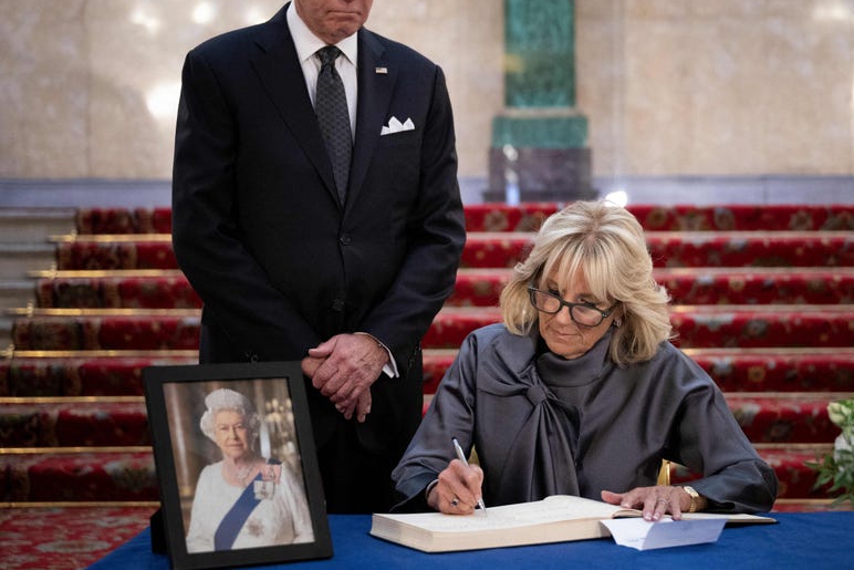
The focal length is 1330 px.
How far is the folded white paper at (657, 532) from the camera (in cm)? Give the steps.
Edges: (603, 524), (725, 524)
True size: about 20.6 cm
Apparent size = 725 - 603 = 122 px
Depth = focal length * true size / apparent size = 1330 * 20.6 / 122 = 224.6 cm
